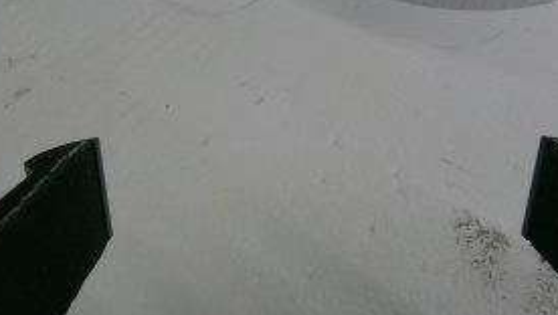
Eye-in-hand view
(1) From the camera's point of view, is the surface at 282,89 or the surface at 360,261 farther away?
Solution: surface at 282,89
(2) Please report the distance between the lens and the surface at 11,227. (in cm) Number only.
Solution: 6.2
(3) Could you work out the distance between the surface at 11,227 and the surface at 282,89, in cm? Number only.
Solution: 15.7
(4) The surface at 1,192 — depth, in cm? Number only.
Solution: 18.1
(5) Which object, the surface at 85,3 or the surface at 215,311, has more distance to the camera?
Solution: surface at 85,3
